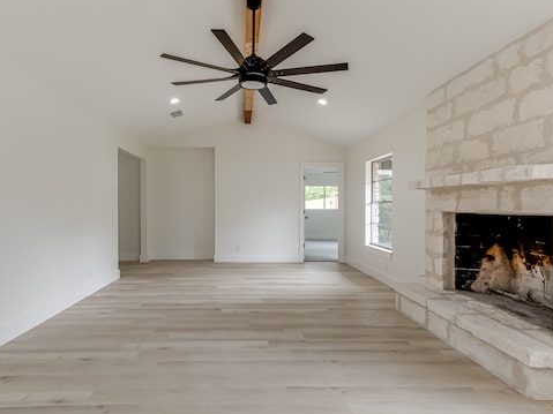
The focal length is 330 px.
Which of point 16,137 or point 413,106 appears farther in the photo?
point 413,106

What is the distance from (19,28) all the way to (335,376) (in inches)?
134

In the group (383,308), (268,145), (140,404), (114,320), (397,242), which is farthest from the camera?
(268,145)

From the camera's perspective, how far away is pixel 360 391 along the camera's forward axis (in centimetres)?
211

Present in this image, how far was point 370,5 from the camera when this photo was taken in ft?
8.50

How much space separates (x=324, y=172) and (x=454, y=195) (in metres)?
7.87

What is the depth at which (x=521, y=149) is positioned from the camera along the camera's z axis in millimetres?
2551

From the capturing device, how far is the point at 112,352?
8.29ft

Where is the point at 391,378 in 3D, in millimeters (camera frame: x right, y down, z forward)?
(752, 1136, 2282)

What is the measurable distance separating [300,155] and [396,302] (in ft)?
13.0

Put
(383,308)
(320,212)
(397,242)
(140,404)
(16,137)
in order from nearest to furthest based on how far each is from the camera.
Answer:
(140,404) < (16,137) < (383,308) < (397,242) < (320,212)

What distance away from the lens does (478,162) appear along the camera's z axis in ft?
9.74

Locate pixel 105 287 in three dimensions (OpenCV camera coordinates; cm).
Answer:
(-243, 114, 455)

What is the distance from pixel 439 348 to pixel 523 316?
0.64m

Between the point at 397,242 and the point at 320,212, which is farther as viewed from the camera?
the point at 320,212

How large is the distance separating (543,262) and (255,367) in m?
2.37

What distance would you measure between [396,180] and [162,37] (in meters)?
3.48

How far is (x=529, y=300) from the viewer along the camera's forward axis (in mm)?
2995

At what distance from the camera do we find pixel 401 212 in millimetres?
4701

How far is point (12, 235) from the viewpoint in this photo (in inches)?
106

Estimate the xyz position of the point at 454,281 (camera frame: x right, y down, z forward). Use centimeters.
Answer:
(169, 72, 337)

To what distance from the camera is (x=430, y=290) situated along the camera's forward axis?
11.2ft

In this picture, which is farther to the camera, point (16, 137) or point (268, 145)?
point (268, 145)
